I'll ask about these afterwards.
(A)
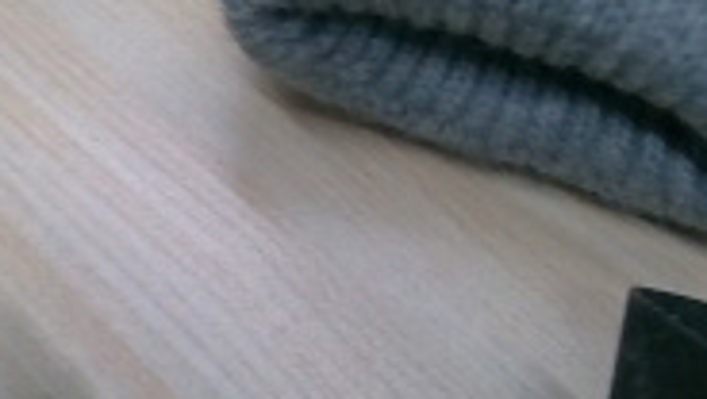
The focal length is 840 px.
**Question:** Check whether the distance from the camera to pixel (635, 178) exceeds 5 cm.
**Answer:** yes

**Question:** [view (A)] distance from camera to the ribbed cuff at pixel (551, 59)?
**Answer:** ~11 cm

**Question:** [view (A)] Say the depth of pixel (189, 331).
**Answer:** ~11 cm

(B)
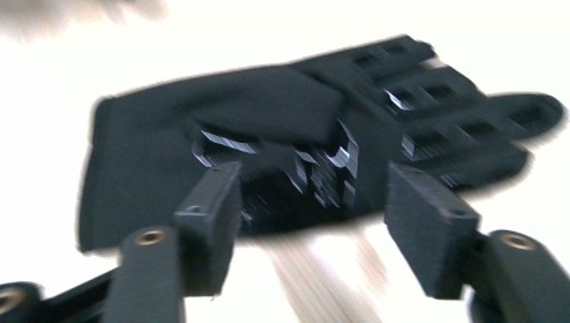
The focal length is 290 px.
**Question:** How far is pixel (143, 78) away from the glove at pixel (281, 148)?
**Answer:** ~10 cm

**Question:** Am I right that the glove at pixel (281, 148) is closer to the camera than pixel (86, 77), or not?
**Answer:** yes

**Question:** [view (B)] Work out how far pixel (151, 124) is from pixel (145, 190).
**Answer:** ~4 cm

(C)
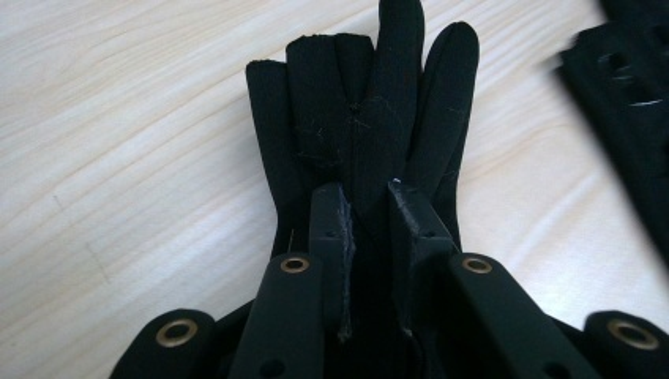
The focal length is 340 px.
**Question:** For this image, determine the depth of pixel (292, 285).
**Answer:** ~6 cm

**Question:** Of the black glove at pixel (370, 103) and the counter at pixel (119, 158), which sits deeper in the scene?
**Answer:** the counter

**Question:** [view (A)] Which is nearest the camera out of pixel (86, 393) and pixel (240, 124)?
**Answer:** pixel (86, 393)

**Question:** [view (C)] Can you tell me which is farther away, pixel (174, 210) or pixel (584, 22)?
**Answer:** pixel (584, 22)

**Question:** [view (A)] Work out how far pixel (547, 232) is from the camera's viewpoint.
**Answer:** ~13 cm

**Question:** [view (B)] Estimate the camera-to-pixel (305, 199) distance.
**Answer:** ~13 cm

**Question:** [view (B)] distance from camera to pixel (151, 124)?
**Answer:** ~15 cm

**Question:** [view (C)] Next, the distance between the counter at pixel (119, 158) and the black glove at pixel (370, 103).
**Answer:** ~11 cm

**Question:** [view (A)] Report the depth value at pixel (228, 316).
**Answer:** ~11 cm

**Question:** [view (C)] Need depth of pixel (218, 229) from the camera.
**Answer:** ~14 cm

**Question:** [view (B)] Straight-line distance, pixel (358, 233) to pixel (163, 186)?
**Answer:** ~9 cm

